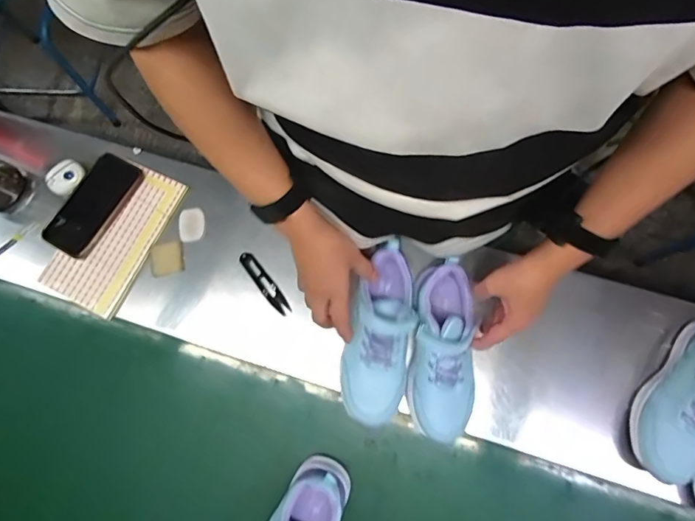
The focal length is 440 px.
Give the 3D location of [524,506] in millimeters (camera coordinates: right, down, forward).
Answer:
(226, 308, 597)

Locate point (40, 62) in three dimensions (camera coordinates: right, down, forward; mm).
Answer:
(-1188, -775, 1660)

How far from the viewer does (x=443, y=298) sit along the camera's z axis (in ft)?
1.907

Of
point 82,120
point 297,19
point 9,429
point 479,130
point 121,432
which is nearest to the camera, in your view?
point 297,19

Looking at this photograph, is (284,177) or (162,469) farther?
(162,469)

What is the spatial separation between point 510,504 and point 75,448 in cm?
61.2

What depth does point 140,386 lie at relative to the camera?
752mm

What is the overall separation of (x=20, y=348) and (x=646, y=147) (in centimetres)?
80.2

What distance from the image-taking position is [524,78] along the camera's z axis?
217mm

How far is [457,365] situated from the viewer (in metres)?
0.533

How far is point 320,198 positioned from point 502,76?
0.932 ft

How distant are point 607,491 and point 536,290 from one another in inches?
12.37

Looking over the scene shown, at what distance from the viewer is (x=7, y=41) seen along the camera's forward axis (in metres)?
1.528

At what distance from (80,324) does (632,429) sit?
2.545 feet

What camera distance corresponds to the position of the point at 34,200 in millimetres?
682

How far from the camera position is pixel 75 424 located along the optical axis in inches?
27.23

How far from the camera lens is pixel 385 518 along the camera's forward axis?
58.9 centimetres

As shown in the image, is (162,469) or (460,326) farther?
(162,469)

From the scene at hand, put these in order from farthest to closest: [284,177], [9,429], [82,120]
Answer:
1. [82,120]
2. [9,429]
3. [284,177]

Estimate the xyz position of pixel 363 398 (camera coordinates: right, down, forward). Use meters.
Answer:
(0.019, 0.155, 0.530)

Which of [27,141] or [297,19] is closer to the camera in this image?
[297,19]

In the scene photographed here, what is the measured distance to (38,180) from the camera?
0.680 meters

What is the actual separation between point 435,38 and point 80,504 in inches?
30.59
